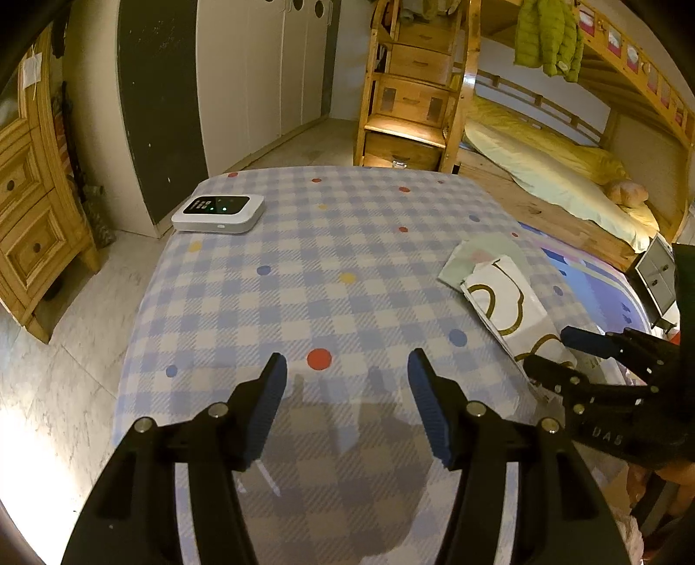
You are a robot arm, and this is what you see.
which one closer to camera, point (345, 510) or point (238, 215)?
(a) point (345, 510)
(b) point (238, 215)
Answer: a
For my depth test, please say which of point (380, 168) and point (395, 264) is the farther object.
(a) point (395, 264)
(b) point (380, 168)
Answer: b
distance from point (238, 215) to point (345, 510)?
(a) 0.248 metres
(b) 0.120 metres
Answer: a
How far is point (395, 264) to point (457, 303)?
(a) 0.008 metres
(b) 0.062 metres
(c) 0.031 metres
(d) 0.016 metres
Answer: b
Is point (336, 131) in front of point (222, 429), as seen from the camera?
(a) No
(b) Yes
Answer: a
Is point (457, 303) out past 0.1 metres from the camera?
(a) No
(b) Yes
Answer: b
